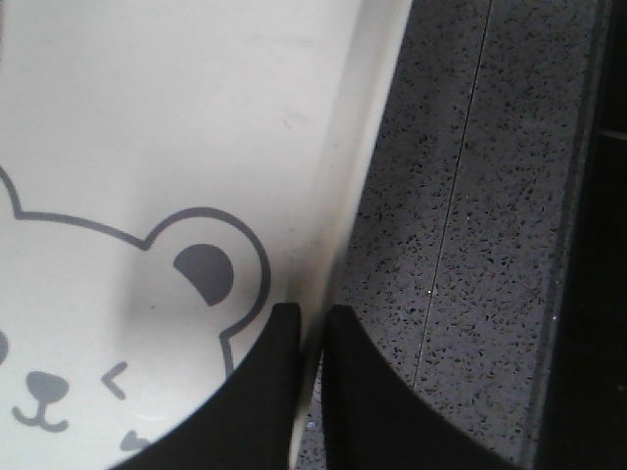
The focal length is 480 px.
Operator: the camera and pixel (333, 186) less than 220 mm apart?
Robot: yep
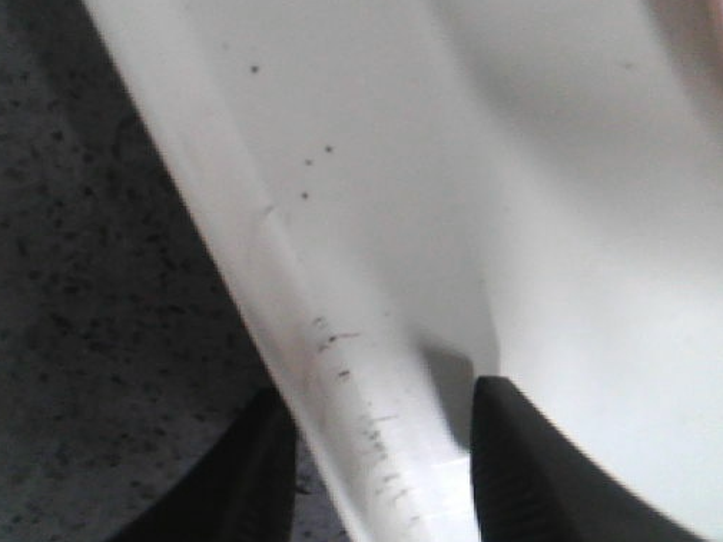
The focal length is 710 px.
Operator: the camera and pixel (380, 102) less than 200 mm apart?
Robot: yep
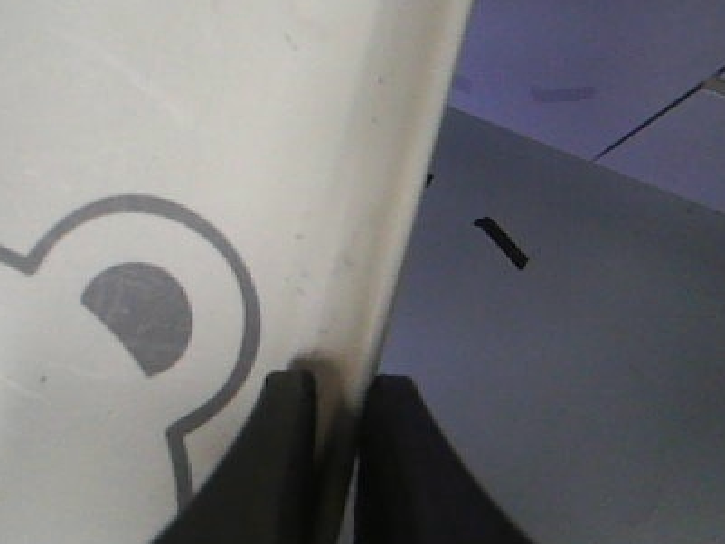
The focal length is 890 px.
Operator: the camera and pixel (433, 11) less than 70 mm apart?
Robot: nope
